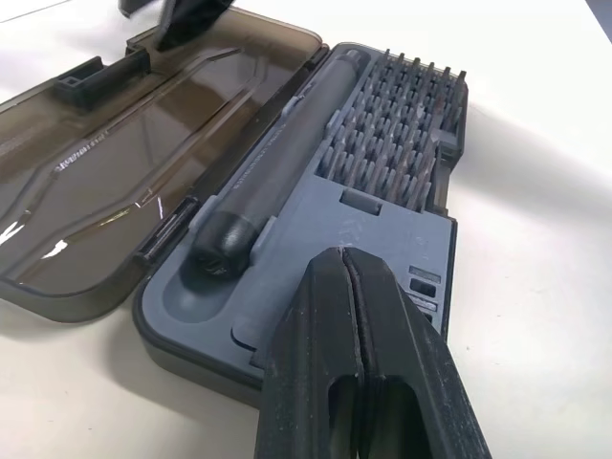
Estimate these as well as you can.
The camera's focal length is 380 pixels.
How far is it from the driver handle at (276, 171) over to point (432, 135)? 8.1 cm
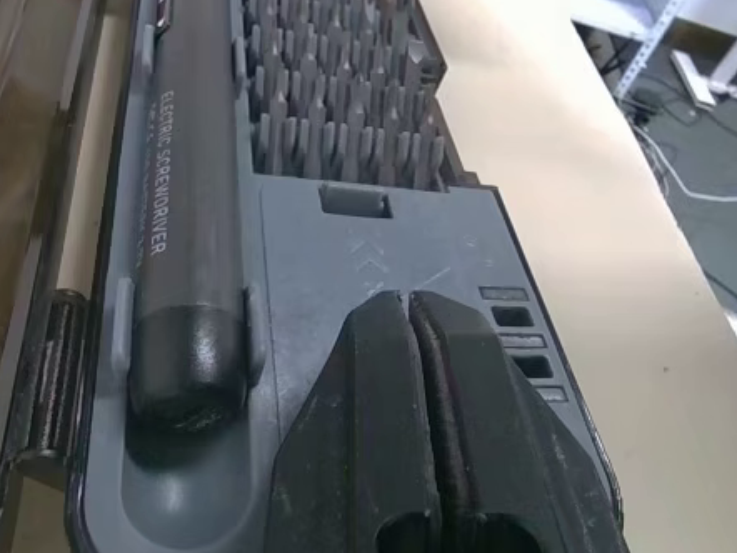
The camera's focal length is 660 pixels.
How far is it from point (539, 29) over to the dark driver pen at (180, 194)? 19.4 cm
